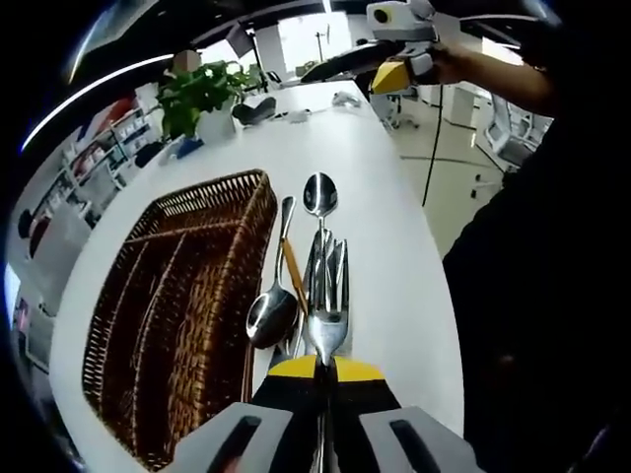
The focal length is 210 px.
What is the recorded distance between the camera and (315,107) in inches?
23.97

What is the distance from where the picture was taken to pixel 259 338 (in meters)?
0.138

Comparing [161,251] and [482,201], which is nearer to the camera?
[161,251]

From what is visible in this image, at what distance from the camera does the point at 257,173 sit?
0.241 metres

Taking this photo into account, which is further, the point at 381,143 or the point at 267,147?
the point at 267,147

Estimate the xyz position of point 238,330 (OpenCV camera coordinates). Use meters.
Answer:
(-0.075, 0.062, 0.153)

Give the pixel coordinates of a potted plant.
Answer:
[202, 94]

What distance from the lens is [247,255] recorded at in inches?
7.25

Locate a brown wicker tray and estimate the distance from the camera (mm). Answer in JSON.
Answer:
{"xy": [187, 296], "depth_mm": 188}

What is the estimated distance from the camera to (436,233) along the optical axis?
3.628 feet

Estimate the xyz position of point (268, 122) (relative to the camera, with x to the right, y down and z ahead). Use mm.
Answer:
(-197, -441, 568)

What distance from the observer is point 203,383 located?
9.8cm

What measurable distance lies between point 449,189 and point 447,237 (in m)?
0.503

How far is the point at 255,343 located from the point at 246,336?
0.033m

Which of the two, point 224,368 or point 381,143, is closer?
point 224,368

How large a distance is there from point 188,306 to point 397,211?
0.264 metres

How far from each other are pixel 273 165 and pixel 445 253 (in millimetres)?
1008

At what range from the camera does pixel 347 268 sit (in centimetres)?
19.5

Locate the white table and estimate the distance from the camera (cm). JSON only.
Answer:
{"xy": [385, 197], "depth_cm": 25.5}

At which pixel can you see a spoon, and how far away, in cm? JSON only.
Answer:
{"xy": [270, 316], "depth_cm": 15.0}

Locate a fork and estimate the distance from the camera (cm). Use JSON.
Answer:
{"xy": [329, 330], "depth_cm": 13.2}

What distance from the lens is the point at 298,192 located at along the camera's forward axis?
0.283 meters

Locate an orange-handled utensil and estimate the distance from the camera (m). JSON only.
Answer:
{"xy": [293, 274], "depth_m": 0.194}
